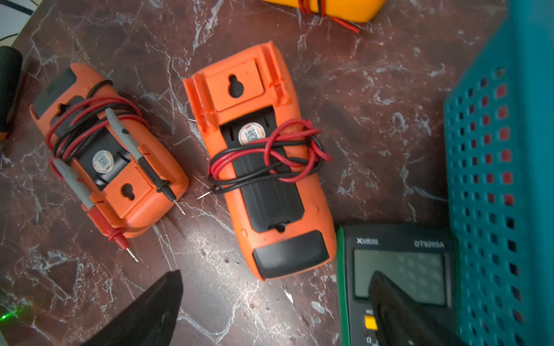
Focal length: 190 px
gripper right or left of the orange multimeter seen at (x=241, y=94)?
right

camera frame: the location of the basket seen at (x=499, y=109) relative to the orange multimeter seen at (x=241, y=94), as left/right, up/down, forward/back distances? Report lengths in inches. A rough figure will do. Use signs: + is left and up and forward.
[-6, -1, -2]

